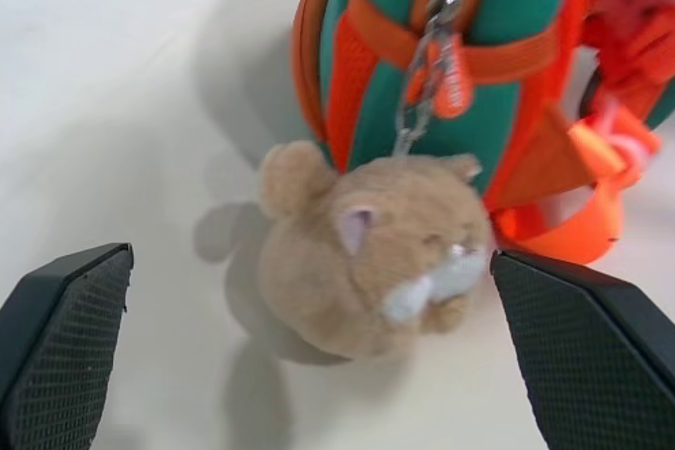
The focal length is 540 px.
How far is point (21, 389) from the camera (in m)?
0.062
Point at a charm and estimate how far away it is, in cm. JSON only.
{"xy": [366, 257], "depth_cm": 14.1}
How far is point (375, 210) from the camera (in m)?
0.138
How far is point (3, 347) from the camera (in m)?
0.065
